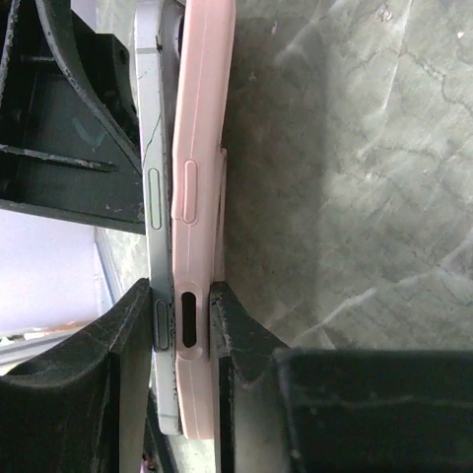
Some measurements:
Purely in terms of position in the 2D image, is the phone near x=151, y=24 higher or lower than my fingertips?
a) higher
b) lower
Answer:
a
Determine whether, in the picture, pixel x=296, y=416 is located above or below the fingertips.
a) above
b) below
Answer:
b
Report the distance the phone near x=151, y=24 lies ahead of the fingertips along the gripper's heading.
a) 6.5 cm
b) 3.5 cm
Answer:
b
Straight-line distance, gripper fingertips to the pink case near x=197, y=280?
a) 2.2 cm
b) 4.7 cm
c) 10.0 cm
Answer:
a
